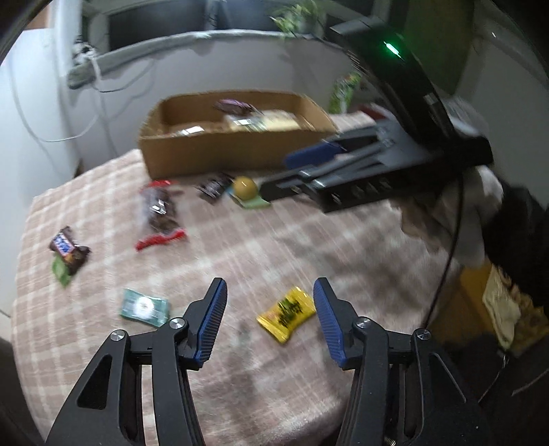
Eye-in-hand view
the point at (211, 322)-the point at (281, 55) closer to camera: the point at (211, 322)
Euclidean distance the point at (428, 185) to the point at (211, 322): 0.132 meters
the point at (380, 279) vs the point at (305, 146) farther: the point at (305, 146)
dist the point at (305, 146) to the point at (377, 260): 0.163 meters
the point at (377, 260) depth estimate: 0.202 meters
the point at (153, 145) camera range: 0.202 meters
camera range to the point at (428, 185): 0.091 meters
